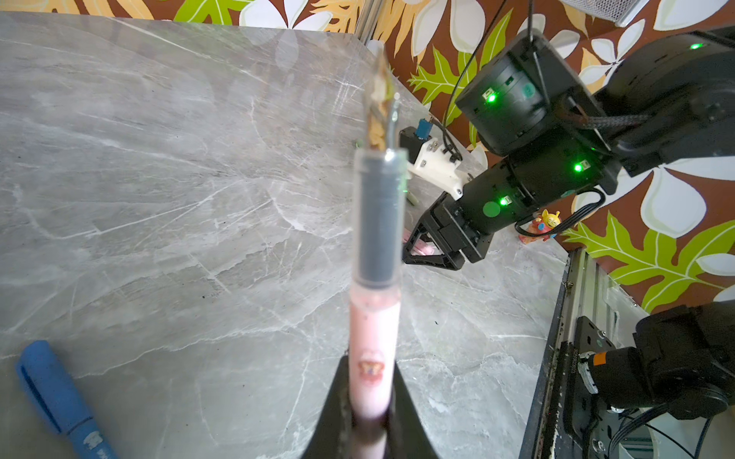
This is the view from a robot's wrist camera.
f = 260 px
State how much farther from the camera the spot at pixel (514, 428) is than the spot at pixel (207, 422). Approx. 0.099 metres
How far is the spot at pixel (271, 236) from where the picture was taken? Approx. 0.280 metres
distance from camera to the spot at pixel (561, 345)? Approx. 0.386 metres
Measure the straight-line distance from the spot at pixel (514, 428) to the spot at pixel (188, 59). Approx. 0.606 metres
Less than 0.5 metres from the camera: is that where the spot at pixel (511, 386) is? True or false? True
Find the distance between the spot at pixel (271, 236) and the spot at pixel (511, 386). Approx. 0.329 metres
